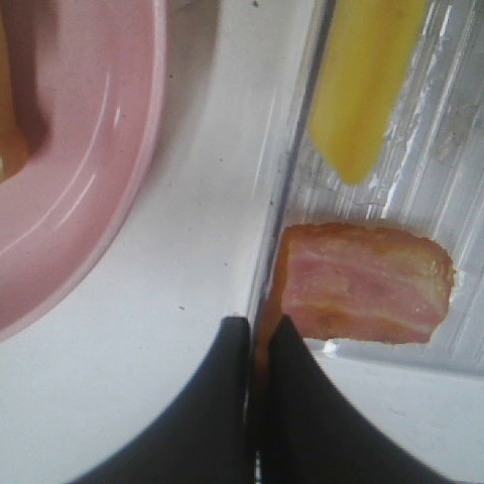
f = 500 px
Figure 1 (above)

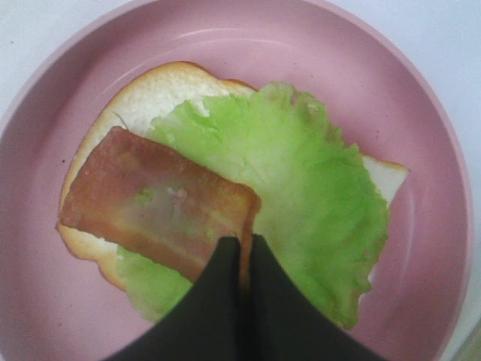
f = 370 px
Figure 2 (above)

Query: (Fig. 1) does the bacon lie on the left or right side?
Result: right
